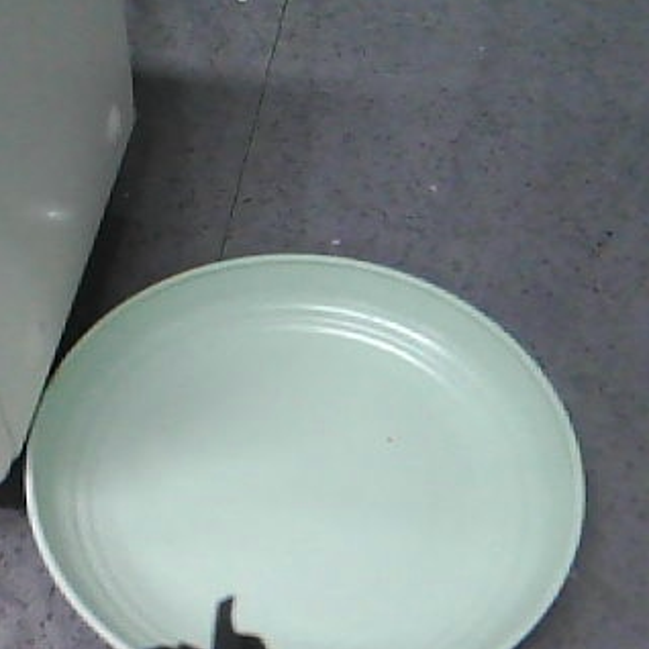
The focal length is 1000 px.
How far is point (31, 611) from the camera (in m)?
0.36
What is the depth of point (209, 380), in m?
0.40
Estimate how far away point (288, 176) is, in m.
0.48
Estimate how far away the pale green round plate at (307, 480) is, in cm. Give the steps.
True span ≈ 19.2 cm
Opposite edges: (44, 397), (573, 561)
Span in pixels = √((573 − 44)² + (561 − 397)²) = 554 px
Distance from the camera = focal length × true span / span in pixels = 1000 × 19.2 / 554 = 34.7 cm
